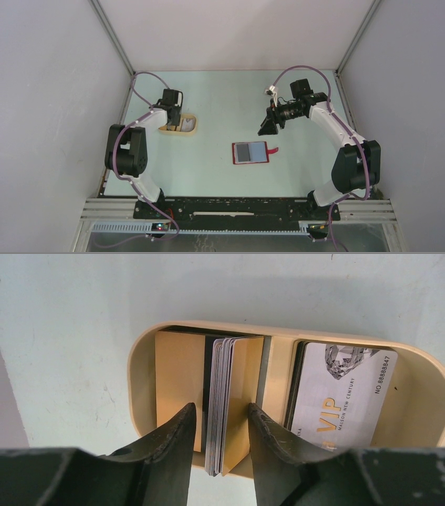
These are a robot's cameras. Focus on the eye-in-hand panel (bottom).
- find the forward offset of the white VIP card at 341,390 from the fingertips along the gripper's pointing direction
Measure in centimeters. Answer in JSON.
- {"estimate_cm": 0.9}
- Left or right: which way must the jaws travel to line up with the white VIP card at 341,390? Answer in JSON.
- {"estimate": "right"}
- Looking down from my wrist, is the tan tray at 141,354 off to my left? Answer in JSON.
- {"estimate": true}
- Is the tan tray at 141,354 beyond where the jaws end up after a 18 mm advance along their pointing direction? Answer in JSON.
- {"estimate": true}
